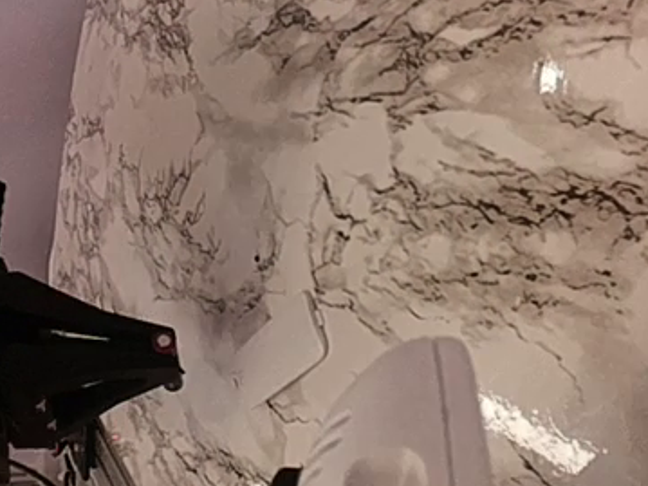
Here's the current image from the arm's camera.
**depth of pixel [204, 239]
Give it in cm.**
About 31.2 cm.

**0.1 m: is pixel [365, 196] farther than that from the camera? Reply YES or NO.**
YES.

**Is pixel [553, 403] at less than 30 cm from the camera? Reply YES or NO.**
YES.

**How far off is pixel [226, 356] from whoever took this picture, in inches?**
About 11.4 in.

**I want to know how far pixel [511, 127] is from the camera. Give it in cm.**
About 15.7 cm.

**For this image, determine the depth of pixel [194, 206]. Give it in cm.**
About 32.5 cm.

